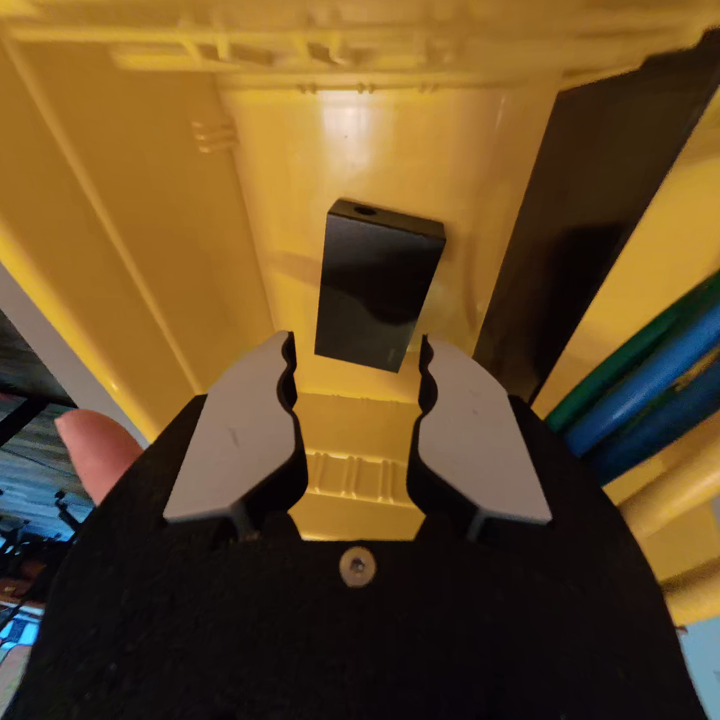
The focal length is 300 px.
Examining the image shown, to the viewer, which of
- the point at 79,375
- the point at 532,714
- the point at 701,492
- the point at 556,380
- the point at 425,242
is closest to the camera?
the point at 532,714

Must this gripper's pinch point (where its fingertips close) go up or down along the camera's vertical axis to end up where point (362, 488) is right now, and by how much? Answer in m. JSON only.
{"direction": "down", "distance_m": 0.088}

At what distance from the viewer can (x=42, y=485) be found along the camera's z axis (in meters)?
2.60

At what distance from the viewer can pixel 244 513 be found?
0.205ft

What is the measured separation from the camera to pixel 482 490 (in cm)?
6.5

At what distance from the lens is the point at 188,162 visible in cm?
10.9

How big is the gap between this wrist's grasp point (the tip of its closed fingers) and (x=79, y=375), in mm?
291

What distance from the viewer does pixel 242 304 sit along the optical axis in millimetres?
160

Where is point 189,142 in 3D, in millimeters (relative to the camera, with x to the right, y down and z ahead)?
(-61, -78, 108)

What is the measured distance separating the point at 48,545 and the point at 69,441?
3.67m

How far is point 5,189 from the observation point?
0.06 m

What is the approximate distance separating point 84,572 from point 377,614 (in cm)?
5.0

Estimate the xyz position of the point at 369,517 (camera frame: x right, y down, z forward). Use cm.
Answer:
(0.6, 9.0, 17.2)

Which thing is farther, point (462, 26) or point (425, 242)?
point (425, 242)

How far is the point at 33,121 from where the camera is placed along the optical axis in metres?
0.06

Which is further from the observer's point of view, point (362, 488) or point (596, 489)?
point (362, 488)

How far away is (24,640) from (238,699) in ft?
13.76

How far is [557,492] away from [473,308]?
0.11 m

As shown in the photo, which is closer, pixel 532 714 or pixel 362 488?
pixel 532 714

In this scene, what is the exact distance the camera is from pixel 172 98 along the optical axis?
3.89 inches

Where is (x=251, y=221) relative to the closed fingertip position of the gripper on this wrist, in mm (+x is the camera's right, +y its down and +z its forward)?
(-53, -58, 6)

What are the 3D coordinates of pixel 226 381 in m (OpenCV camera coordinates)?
(-0.042, 0.007, 0.096)

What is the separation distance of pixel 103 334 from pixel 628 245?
21.0 centimetres

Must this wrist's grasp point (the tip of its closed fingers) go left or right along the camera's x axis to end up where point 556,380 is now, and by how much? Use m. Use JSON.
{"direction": "right", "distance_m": 0.118}

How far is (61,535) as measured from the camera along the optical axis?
341.1 cm

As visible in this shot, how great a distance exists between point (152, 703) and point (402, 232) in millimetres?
130

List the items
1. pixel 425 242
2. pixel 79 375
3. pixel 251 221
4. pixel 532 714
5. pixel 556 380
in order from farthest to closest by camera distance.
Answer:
pixel 79 375 > pixel 556 380 > pixel 251 221 > pixel 425 242 > pixel 532 714
